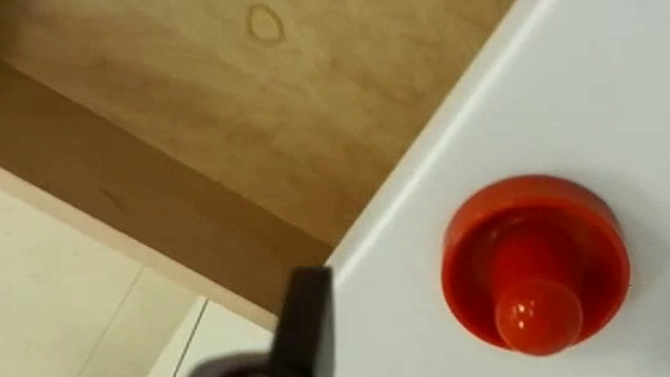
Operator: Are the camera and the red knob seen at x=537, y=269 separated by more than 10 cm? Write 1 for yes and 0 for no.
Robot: 1
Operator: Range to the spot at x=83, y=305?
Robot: about 146.0 cm
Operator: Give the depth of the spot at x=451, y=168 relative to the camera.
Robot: about 34.5 cm
